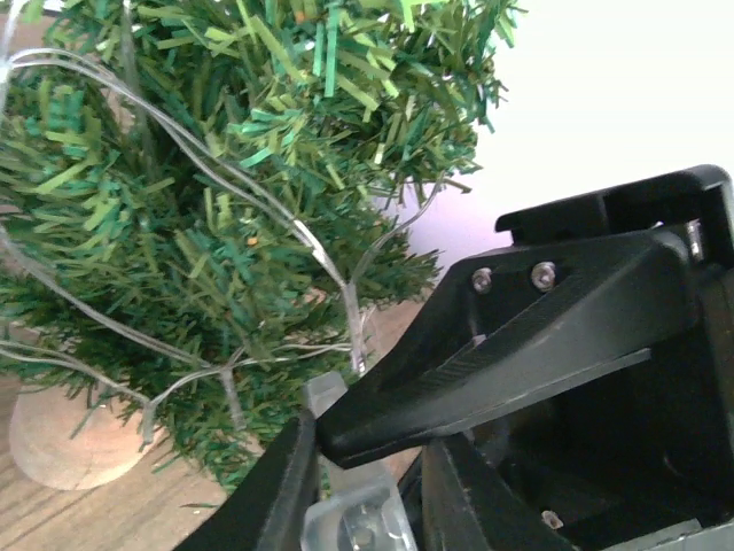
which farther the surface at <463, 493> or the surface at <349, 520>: the surface at <349, 520>
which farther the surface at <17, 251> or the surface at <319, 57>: the surface at <17, 251>
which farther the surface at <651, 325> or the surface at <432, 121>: the surface at <432, 121>
